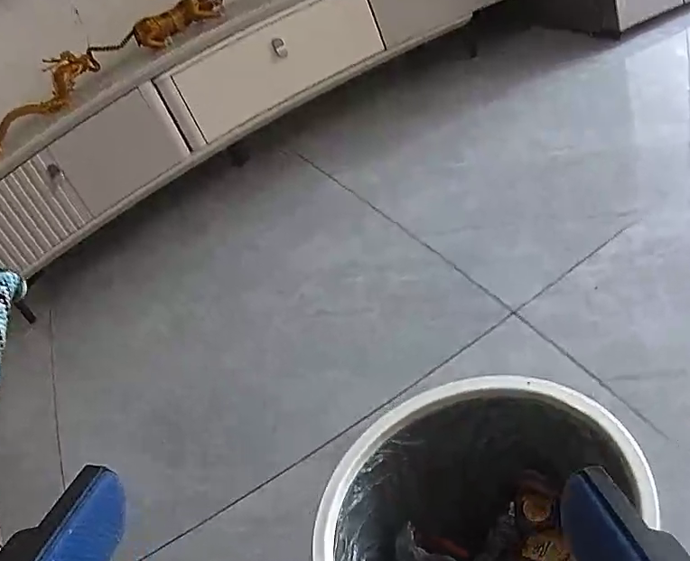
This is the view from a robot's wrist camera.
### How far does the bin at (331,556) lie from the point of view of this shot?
roughly 14.5 inches

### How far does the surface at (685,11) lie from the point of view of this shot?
roughly 58.7 inches

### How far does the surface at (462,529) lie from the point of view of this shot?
roughly 19.2 inches

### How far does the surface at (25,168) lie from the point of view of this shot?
roughly 45.7 inches

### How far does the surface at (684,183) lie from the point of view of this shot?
roughly 35.4 inches

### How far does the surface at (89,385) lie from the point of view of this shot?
roughly 41.4 inches

